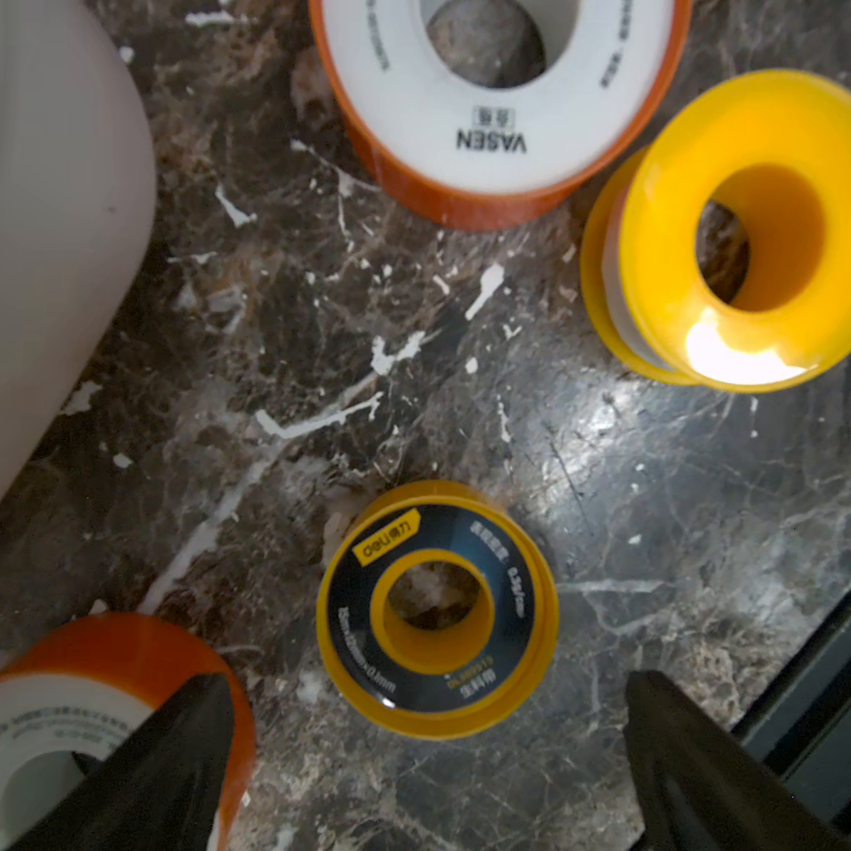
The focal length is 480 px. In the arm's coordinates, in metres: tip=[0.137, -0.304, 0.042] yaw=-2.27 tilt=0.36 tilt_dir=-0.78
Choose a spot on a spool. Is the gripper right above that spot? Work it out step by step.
Spool: pixel (479, 157)
Spot straight below the gripper: (421, 608)
Offset right in the image ≈ 0.012 m
Offset up in the image ≈ 0.099 m
Image right, in the arm's axes = (cos(yaw), sin(yaw)) = (cos(-2.27), sin(-2.27)) = (-0.644, -0.765)
Image up, in the arm's axes = (-sin(yaw), cos(yaw)) = (0.765, -0.644)
Move = offset right × image right + offset up × image up = 0.012 × (-0.644, -0.765) + 0.099 × (0.765, -0.644) = (0.068, -0.073) m
Goal = tip + move = (0.137, -0.304) + (0.068, -0.073) = (0.205, -0.377) m
Distance to move = √(0.068² + (-0.073)²) = 0.100 m
Lined up (within 0.02 m)? 0.100 ≥ 0.02, so no
